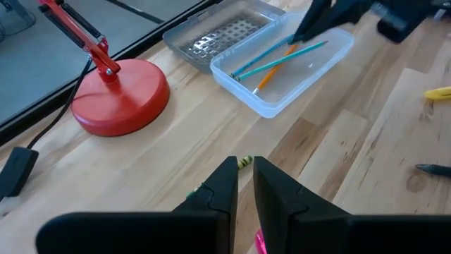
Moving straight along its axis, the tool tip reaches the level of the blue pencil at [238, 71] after 30 cm.
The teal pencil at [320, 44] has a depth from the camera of 40 cm.
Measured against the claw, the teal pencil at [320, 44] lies right.
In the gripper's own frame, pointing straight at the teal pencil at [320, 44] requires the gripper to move up.
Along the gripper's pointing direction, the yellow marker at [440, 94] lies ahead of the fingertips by 23 cm.
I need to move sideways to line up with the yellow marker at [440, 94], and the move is 30 cm right.
